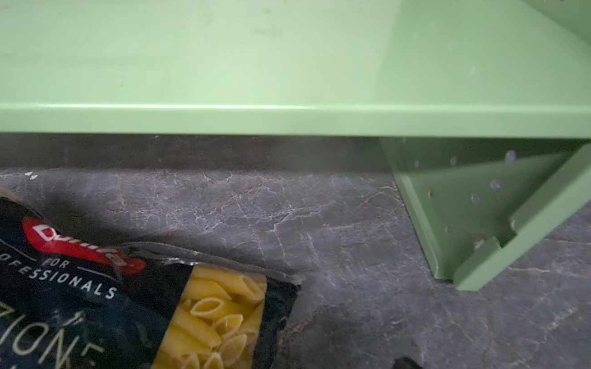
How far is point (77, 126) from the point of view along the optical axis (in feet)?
0.297

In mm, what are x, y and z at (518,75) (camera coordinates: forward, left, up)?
(125, -77, 36)

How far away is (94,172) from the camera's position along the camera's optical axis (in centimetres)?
23.3

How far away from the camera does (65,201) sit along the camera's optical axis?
210mm

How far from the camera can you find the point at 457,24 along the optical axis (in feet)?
0.506

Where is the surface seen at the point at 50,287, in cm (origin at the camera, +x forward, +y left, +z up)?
(10.3, 9.6, -3.8)

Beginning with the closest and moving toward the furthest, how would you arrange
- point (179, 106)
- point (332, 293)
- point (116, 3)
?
point (179, 106)
point (116, 3)
point (332, 293)

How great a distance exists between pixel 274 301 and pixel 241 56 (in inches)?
4.23

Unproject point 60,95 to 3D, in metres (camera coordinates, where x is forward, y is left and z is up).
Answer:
(0.091, 0.079, 0.028)

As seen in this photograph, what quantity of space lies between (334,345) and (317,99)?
132mm

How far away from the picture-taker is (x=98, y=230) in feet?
0.650

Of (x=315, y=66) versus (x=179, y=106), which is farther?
(x=315, y=66)

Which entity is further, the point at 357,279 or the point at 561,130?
the point at 357,279

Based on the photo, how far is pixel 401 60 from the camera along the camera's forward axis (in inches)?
5.00

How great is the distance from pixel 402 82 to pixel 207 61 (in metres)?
0.071

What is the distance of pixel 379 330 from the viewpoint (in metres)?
0.183

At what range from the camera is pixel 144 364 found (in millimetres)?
99

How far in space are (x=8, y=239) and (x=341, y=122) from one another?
0.146 meters

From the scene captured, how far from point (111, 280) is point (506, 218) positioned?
18.9 centimetres

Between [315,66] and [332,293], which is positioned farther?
[332,293]

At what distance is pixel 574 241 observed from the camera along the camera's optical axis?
248mm

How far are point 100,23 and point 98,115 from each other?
0.069m

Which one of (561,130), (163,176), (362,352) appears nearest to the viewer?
(561,130)
